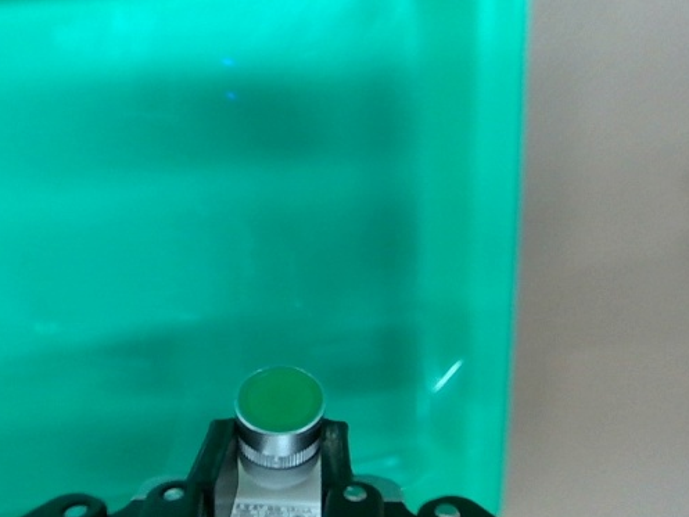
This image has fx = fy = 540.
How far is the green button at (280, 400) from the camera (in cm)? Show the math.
Real size: about 2.5 cm
Edge pixels: (237, 400), (323, 400)
Apparent size = 323 - 237 = 86 px
Distance = focal length * real size / apparent size = 540 * 2.5 / 86 = 15.7 cm
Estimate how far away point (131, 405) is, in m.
0.218
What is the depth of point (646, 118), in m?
0.198
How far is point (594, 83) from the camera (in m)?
0.191
